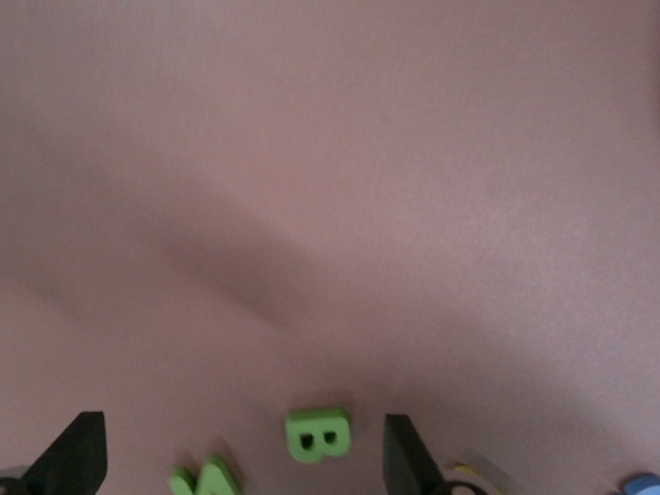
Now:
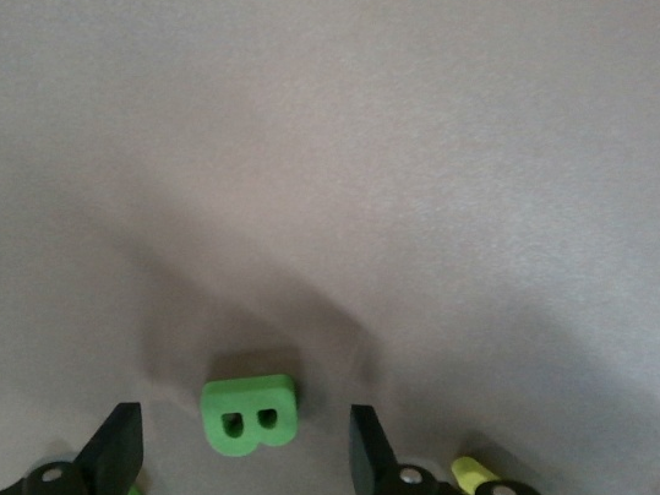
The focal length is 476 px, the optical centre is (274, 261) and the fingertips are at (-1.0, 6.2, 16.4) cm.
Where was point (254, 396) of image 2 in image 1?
[320, 422]
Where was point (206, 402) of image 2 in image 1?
[288, 427]
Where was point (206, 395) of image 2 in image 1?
[288, 422]
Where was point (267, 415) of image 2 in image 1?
[330, 435]
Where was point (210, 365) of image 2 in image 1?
[290, 402]
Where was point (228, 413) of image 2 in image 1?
[303, 434]
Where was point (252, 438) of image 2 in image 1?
[320, 450]
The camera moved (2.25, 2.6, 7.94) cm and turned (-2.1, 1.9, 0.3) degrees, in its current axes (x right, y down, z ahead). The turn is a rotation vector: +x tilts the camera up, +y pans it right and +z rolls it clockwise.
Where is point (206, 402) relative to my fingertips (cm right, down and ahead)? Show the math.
Match in image 1: (288, 427)
Lens distortion: small
With the camera's turn undone = (288, 427) rotated by (2.1, -1.9, -0.3) degrees = (273, 408)
Parallax in x = 273 - 206 = 67 px
Pixels from centre = 273 - 274 = -1 px
Depth = (focal length * move right - pixels from centre * move ahead) / parallax = (476 * 2.25 - (-1) * 7.94) / 67 = (1071 - (-7.94)) / 67 = 1078.94 / 67 = 16.1 cm
Right of the camera = (x - centre x) * depth / focal length = (206 - 274) * 16.1 / 476 = -2.3 cm
Down from the camera = (y - centre y) * depth / focal length = (402 - 261) * 16.1 / 476 = 4.8 cm
Offset = (right, down, depth) - fingertips = (-2.3, 4.8, 16.1) - (-1.0, 6.2, 16.4) = (-1.3, -1.4, -0.3) cm
Between the fingers? maybe
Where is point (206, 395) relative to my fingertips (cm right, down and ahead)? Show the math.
Match in image 1: (288, 422)
Lens distortion: small
With the camera's turn undone = (288, 422) rotated by (2.1, -1.9, -0.3) degrees = (273, 403)
Parallax in x = 273 - 206 = 67 px
Pixels from centre = 273 - 274 = -1 px
Depth = (focal length * move right - pixels from centre * move ahead) / parallax = (476 * 2.25 - (-1) * 7.94) / 67 = (1071 - (-7.94)) / 67 = 1078.94 / 67 = 16.1 cm
Right of the camera = (x - centre x) * depth / focal length = (206 - 274) * 16.1 / 476 = -2.3 cm
Down from the camera = (y - centre y) * depth / focal length = (395 - 261) * 16.1 / 476 = 4.5 cm
Offset = (right, down, depth) - fingertips = (-2.3, 4.5, 16.1) - (-1.0, 6.2, 16.4) = (-1.3, -1.7, -0.3) cm
Between the fingers? maybe
